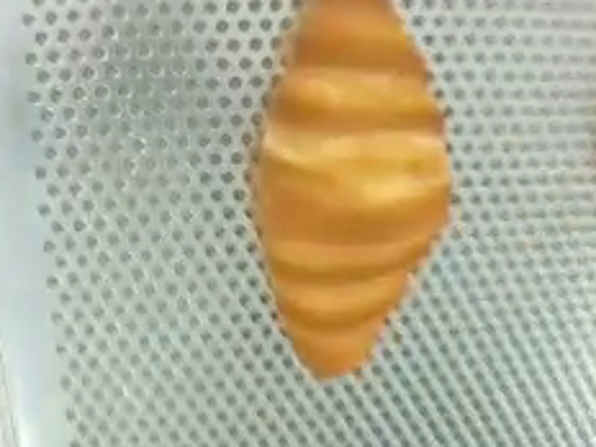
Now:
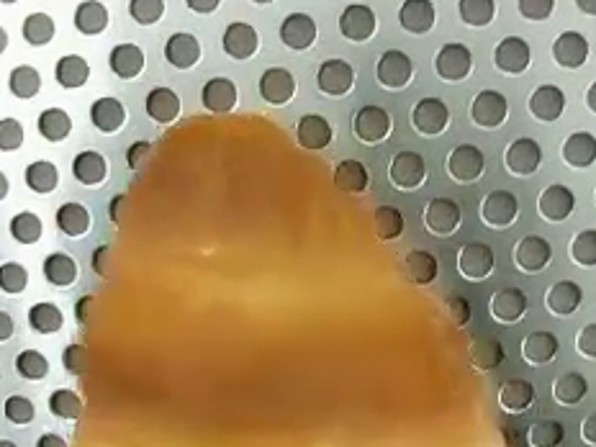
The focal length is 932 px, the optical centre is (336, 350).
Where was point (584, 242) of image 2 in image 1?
[468, 38]
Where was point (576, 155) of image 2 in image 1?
[469, 5]
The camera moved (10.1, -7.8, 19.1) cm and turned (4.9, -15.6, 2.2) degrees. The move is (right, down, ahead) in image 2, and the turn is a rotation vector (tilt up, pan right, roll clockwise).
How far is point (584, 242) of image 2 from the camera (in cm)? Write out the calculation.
Same point in image 1: (468, 38)
Lens distortion: too large to triangulate
Estimated depth ≈ 13.0 cm
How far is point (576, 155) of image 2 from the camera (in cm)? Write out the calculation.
Same point in image 1: (469, 5)
Lens distortion: too large to triangulate
Estimated depth ≈ 12.6 cm
